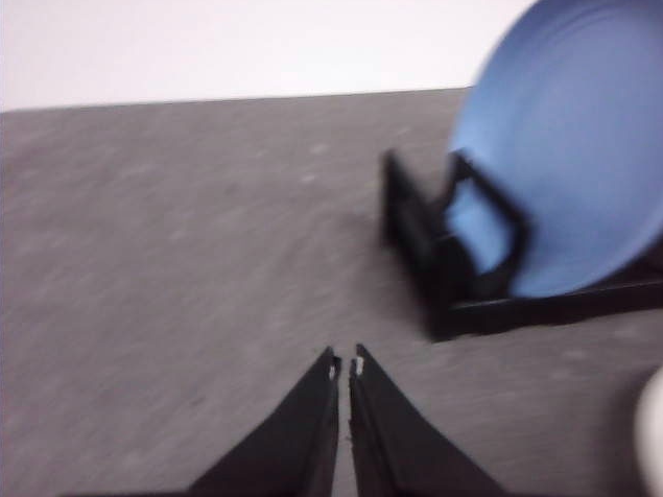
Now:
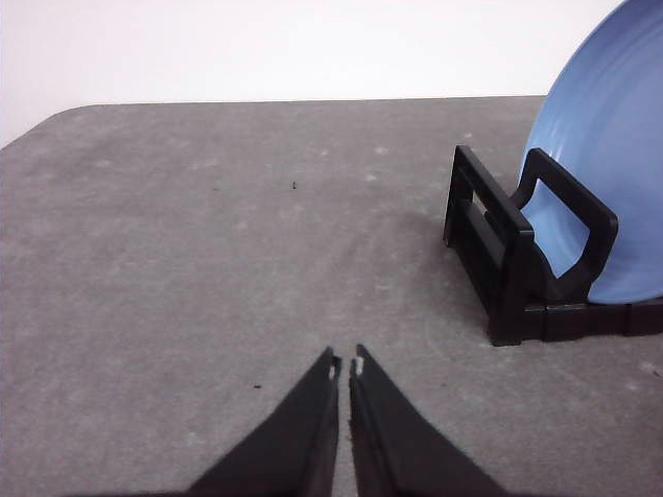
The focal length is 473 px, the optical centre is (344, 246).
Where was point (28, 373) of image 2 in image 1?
out of view
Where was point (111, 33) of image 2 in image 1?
[28, 34]
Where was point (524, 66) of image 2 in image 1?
[453, 61]
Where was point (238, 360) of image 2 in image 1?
[180, 375]
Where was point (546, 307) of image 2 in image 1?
[472, 304]
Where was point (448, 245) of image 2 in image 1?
[385, 245]
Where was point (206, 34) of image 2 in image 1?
[131, 33]
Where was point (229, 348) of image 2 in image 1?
[170, 363]
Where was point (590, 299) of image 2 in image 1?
[515, 293]
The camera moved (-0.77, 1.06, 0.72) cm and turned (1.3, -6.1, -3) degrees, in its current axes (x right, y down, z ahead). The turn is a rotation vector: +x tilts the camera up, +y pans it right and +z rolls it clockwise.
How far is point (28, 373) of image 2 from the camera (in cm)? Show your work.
In image 1: out of view, so can't triangulate
Estimated depth ~ 27.0 cm
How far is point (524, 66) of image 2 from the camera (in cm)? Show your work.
In image 1: (453, 61)
Lens distortion: small
With the camera's turn undone = (453, 61) rotated by (-1.3, 6.1, 3) degrees = (516, 75)
Disparity in y = 75 - 66 = 9 px, too small to triangulate
Estimated depth ~ 68.5 cm
